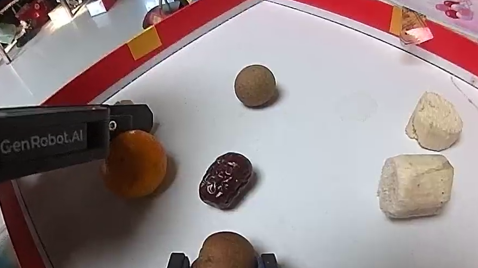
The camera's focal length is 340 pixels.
Prompt: Reading the picture as a north-up map, is the brown ball at pixel <254, 86> further south than the orange at pixel <133, 162>?
Response: no

Prompt: From the camera's view, a person staring at the dark red date at pixel <225, 180> hears 'look at the orange at pixel <133, 162>'. Which way do they turn, left or right?
Response: left

Prompt: If the image were rotated by 180 degrees, would the orange at pixel <133, 162> lie to the left or right of the smooth brown fruit at pixel <225, 265>?
Response: right

Prompt: If the two objects were actually the same size, which would look smaller in the image, the brown ball at pixel <254, 86> or the smooth brown fruit at pixel <225, 265>?
Response: the brown ball

